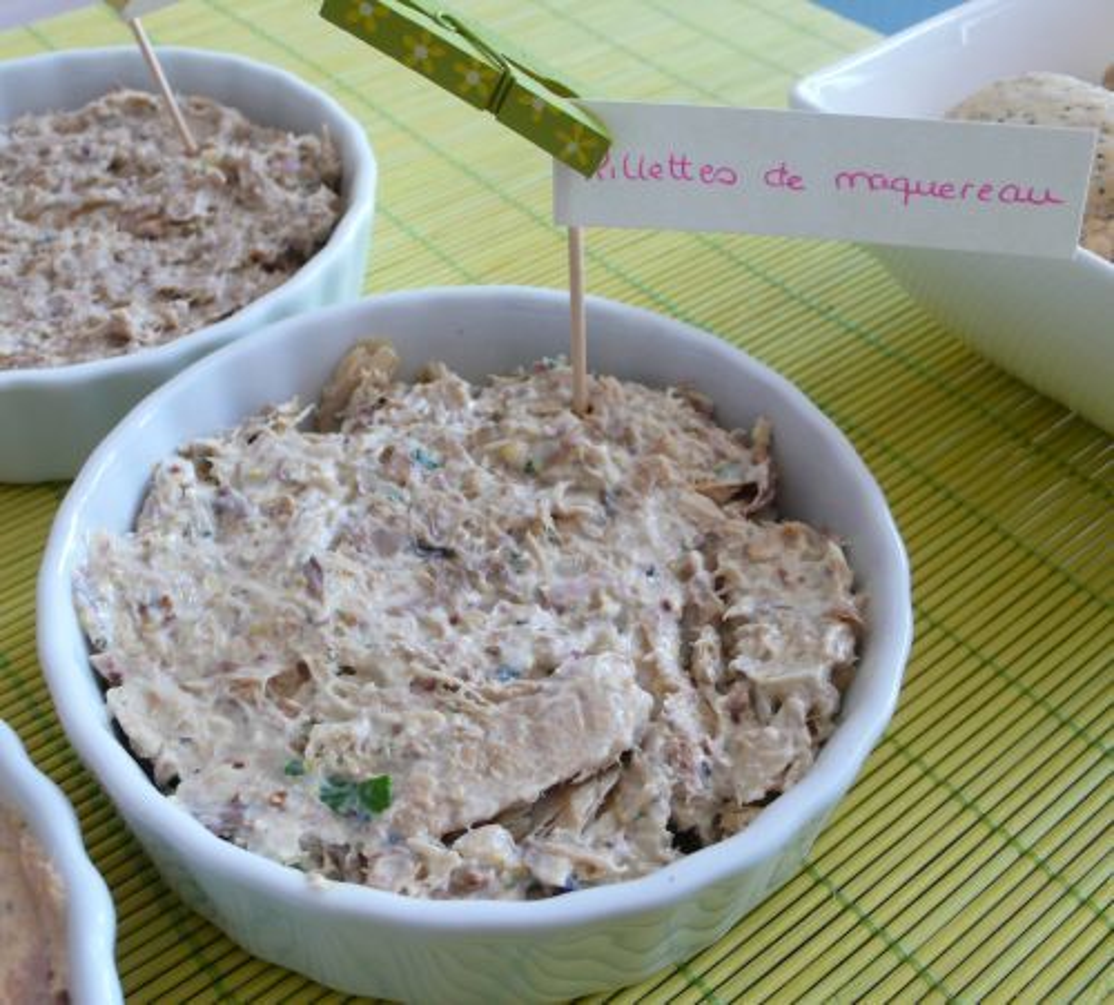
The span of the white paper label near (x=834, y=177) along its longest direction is 6.8 cm.
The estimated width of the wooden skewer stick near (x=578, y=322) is 0.2 cm.
